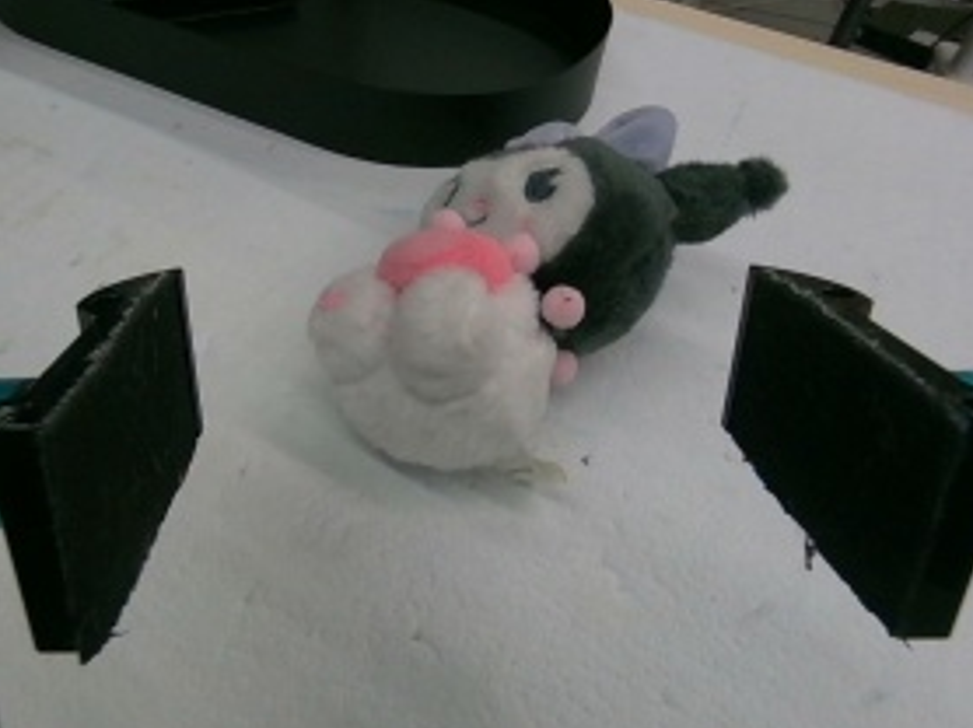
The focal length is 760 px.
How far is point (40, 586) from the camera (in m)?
0.073
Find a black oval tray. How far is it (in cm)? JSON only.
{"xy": [432, 50], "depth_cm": 33.1}
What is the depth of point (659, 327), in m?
0.227
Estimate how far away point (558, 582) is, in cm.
17.1
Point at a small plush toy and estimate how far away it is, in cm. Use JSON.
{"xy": [435, 348], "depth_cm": 15.2}
